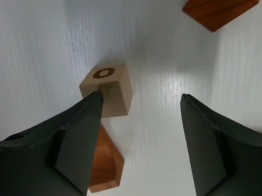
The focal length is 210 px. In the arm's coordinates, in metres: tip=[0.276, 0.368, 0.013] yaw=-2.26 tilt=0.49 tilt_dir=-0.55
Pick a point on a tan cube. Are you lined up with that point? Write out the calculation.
Tan cube: at (106, 88)
Going straight down, the gripper lands at: (142, 81)
Gap right in the picture ~ -0.023 m
Gap up in the picture ~ 0.007 m, ignoring height (the point only appears below the landing spot because of the viewpoint)
Picture right, in the arm's axes = (cos(yaw), sin(yaw)) = (cos(-2.26), sin(-2.26)) = (-0.636, -0.772)
Picture up, in the arm's axes = (-sin(yaw), cos(yaw)) = (0.772, -0.636)
Move = gap right * picture right + gap up * picture up = -0.023 * (-0.636, -0.772) + 0.007 * (0.772, -0.636) = (0.020, 0.013) m
Goal = tip + move = (0.276, 0.368) + (0.020, 0.013) = (0.296, 0.381) m
Length of the move = sqrt(0.020**2 + 0.013**2) = 0.024 m
Lined up (within 0.02 m)? 0.024 >= 0.02, so no
